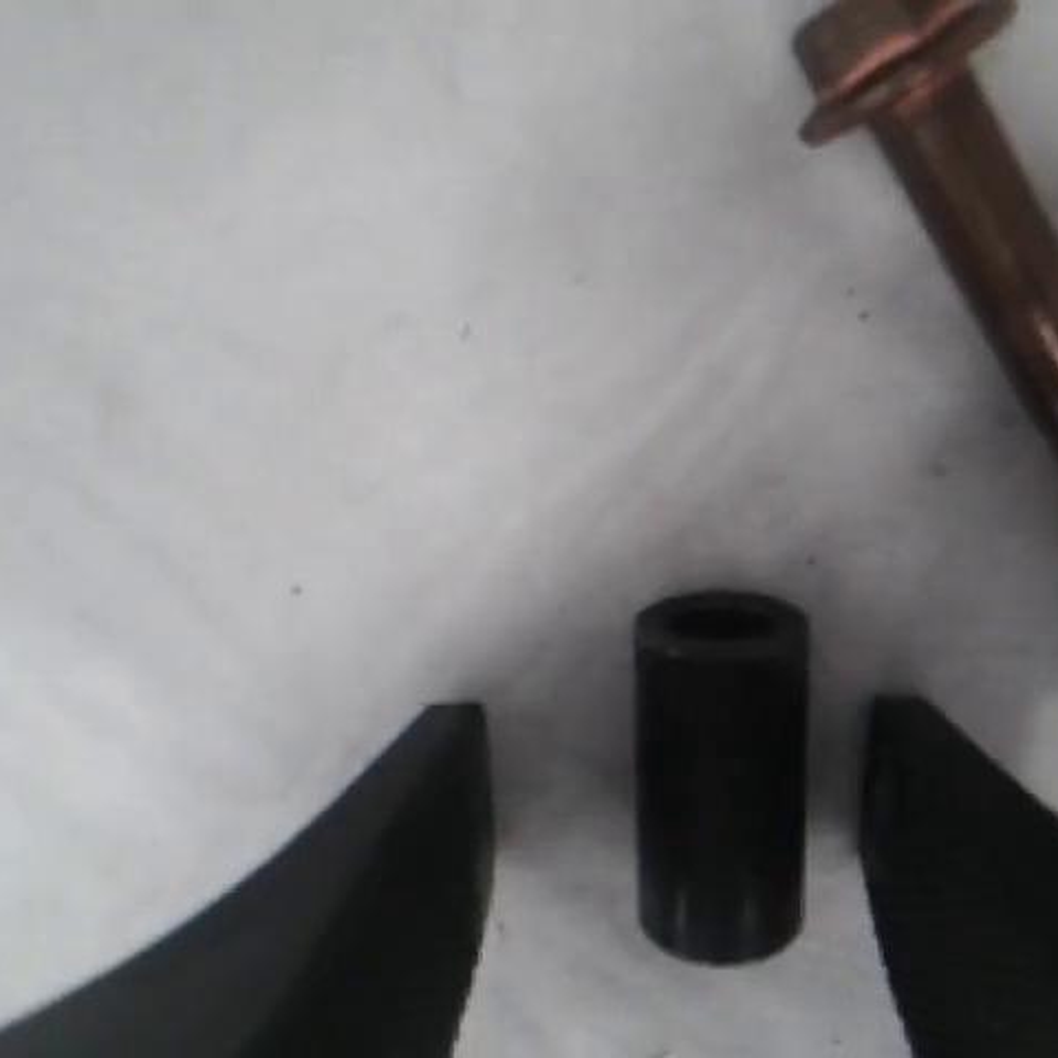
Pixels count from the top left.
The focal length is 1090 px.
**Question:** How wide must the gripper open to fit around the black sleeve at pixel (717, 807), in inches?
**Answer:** 0.7 in

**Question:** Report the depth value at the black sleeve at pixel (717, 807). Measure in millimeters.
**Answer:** 106 mm

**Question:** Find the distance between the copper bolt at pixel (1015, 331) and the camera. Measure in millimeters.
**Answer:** 105 mm

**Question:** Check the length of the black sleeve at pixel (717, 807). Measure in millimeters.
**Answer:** 38 mm

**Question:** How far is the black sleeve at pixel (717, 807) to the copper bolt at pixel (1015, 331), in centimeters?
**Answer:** 5.4 cm

